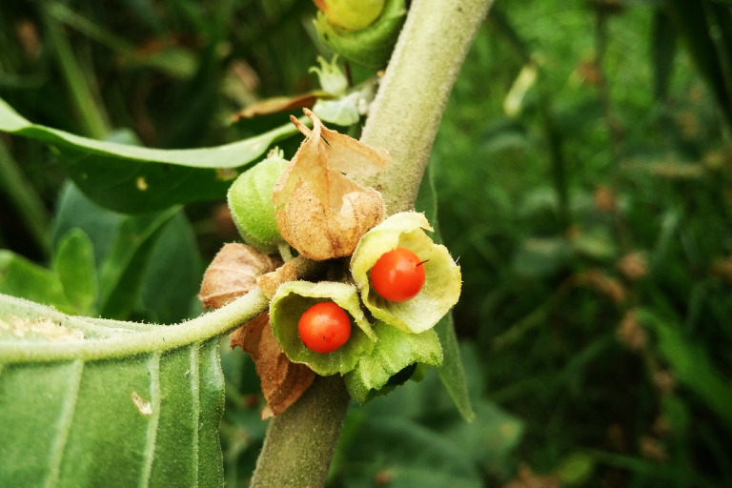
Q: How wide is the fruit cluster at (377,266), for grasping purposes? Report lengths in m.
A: 0.030 m wide.
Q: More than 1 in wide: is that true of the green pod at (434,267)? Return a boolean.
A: false
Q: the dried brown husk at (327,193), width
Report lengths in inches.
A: Probably around 0.5 in.
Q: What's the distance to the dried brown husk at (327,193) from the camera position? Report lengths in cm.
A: Roughly 11.6 cm.
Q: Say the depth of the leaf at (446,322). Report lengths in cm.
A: Approximately 14.3 cm.
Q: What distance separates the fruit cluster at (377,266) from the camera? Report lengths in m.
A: Estimated at 0.114 m.
